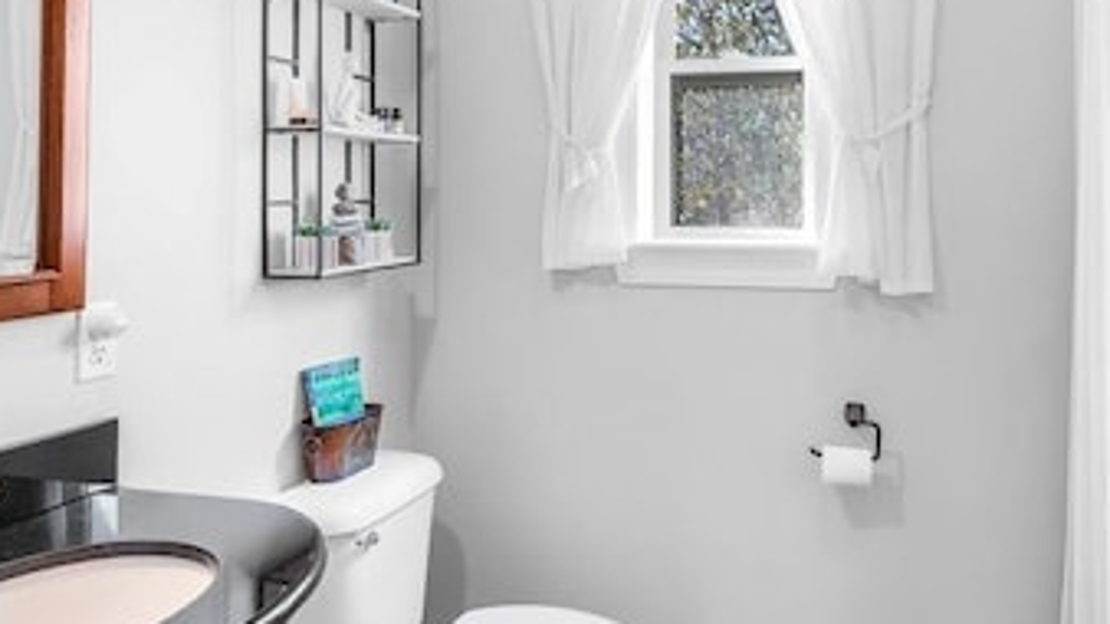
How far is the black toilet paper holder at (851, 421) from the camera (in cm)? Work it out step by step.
Opposite edges: (808, 446), (883, 446)
True size ≈ 16.6 cm
Size in pixels = 883 - 808 = 75 px
Focal length ≈ 1000 px
Depth = focal length * true size / size in pixels = 1000 * 16.6 / 75 = 221.3 cm
